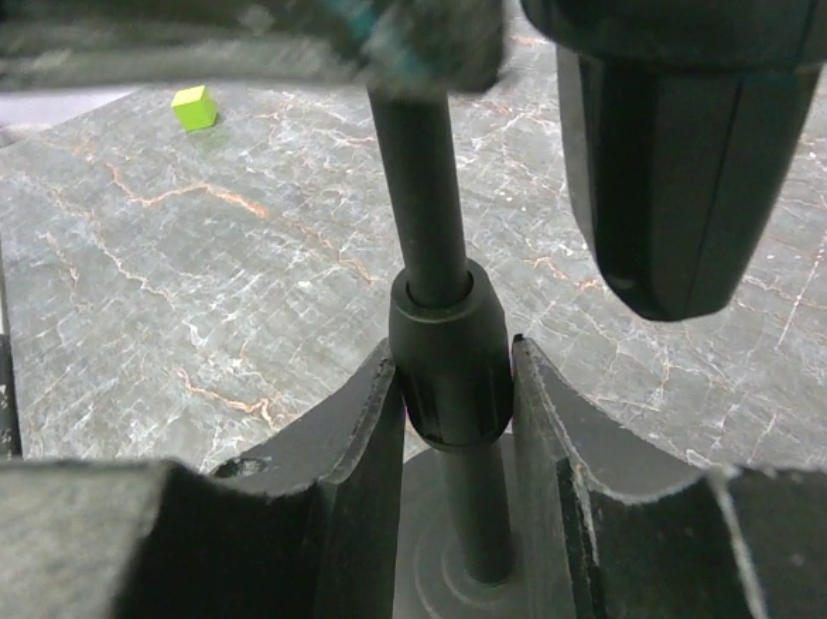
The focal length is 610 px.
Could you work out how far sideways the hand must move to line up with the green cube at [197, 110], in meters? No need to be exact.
left: 0.22

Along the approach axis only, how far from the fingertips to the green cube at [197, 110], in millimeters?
337

